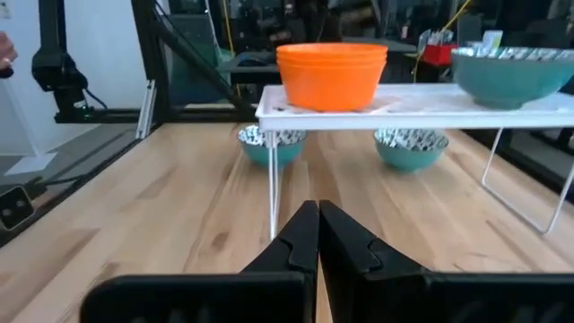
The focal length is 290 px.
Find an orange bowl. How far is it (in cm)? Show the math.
Pixel: (326, 89)
Edge pixels: (284, 86), (377, 86)
Span in the image = 377 - 284 = 93 px
Actual span: about 9.7 cm
Distance from the camera = focal length * actual span / span in the image = 290 * 9.7 / 93 = 30.2 cm
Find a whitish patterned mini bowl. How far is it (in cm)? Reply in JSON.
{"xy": [290, 155], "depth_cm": 49.4}
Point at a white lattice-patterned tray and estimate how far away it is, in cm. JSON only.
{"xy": [411, 106], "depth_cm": 33.0}
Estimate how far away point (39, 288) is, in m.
0.282
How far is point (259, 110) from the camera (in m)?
0.283
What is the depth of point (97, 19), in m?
2.336
